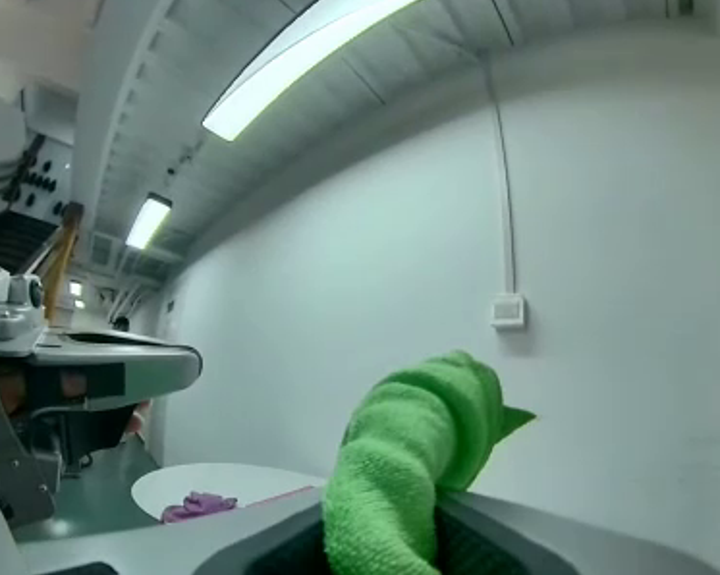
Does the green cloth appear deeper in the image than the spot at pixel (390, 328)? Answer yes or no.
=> No.
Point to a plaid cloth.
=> Plaid cloth not visible.
